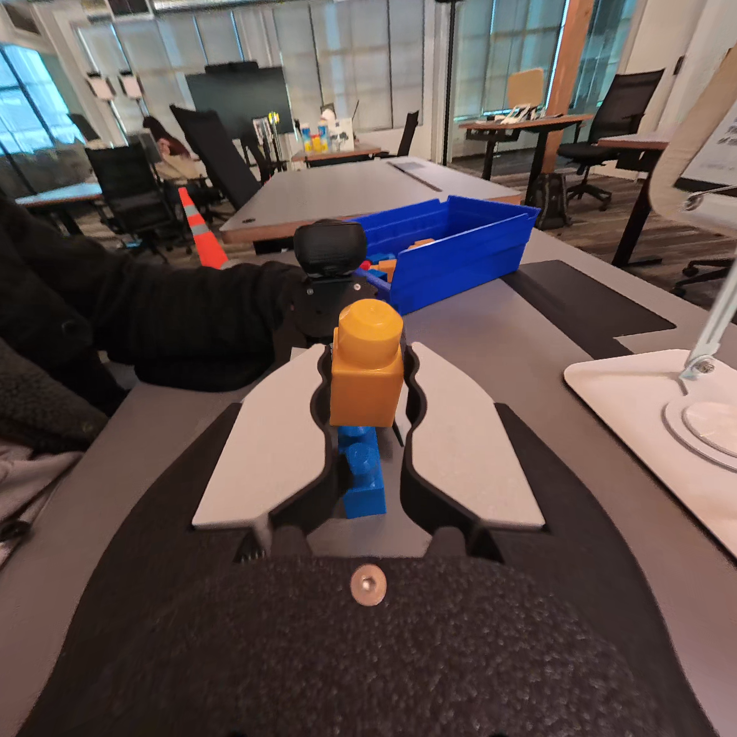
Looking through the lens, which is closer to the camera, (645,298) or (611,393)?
(611,393)

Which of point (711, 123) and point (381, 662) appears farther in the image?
point (711, 123)

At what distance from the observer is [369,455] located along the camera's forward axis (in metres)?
0.213

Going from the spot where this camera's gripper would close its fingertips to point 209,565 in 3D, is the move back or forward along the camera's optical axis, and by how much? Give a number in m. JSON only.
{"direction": "back", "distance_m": 0.089}

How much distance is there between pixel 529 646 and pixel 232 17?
25.556 ft

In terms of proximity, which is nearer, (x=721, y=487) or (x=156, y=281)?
(x=721, y=487)

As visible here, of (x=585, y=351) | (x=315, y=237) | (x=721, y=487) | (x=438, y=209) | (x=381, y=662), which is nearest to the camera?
(x=381, y=662)

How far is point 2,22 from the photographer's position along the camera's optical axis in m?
4.017

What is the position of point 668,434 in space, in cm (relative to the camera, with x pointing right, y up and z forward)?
(25.7, -5.7, 26.5)

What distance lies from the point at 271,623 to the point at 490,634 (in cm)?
3.2

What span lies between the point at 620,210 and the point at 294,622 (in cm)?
437.7

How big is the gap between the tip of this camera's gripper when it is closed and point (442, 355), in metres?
0.261

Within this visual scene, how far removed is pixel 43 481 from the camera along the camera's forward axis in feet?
0.859

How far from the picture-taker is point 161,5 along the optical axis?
4816 millimetres

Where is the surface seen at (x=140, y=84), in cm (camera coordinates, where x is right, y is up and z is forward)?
(-340.4, 424.0, 461.3)

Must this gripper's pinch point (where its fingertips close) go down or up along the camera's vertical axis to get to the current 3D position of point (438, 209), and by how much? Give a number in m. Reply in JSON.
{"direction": "up", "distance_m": 0.319}

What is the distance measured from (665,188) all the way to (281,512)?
1.273 ft

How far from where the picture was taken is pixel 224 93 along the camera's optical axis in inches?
182.70

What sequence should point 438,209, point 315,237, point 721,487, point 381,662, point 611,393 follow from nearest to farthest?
point 381,662
point 315,237
point 721,487
point 611,393
point 438,209

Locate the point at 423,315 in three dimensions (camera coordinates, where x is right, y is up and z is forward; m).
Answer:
(0.084, 0.080, 0.468)

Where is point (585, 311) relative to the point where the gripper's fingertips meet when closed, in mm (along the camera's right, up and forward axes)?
(307, 72, 292)

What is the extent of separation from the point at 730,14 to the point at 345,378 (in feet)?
19.063

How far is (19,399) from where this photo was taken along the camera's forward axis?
0.256 meters

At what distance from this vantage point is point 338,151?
8.767 feet

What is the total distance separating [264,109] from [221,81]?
2.177ft

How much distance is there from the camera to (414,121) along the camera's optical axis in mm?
2860

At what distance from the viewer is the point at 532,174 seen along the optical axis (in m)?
2.918
